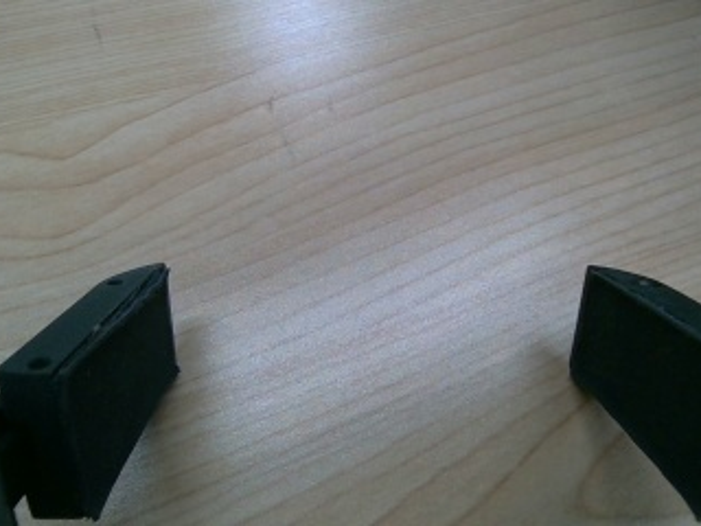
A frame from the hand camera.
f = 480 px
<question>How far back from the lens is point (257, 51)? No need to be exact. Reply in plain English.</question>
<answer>From the lens, point (257, 51) is about 14 cm away.</answer>
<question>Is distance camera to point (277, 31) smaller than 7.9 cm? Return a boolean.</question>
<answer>False</answer>
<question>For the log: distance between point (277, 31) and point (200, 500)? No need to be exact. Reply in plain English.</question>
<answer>The segment joining point (277, 31) and point (200, 500) has a length of 13 cm.</answer>
